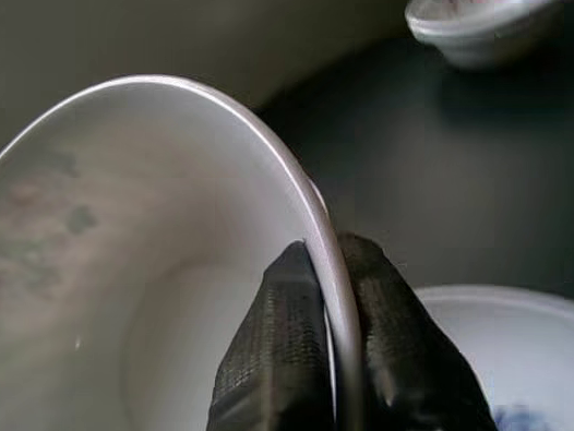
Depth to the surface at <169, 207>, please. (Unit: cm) It's about 14.3cm away.
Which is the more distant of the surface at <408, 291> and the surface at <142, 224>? I think the surface at <142, 224>.
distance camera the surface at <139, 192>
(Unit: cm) The depth is 14.3cm.
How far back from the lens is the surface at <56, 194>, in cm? Estimated at 14.5cm.
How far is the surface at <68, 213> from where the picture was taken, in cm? It's about 14.8cm away.
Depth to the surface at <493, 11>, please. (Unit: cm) That's 39.3cm.
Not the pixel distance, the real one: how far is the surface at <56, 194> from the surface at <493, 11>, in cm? Around 39.7cm, point to point.
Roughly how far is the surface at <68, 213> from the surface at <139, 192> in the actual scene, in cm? That's roughly 2.7cm.
